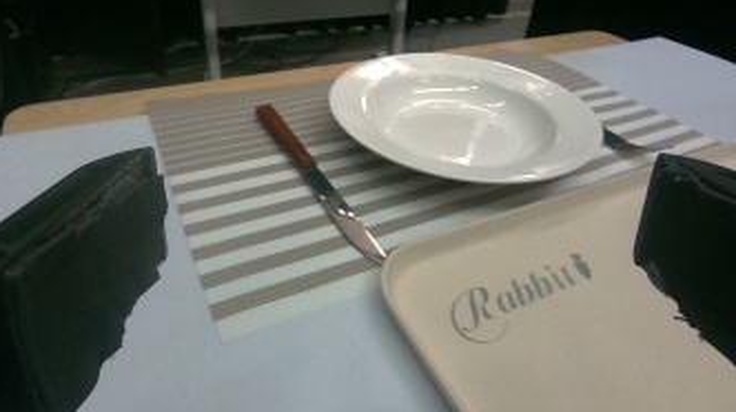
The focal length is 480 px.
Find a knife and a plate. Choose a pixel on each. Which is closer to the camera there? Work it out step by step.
Knife: at (346, 220), depth ~ 31.1 cm
Plate: at (460, 116), depth ~ 42.9 cm
Depths: 31.1 < 42.9
Closer to the camera: knife
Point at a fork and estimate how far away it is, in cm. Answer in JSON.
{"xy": [624, 147], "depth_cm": 41.2}
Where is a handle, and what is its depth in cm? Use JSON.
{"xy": [267, 116], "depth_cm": 40.4}
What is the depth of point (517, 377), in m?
0.224
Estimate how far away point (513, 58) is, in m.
0.592
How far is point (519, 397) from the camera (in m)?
0.216
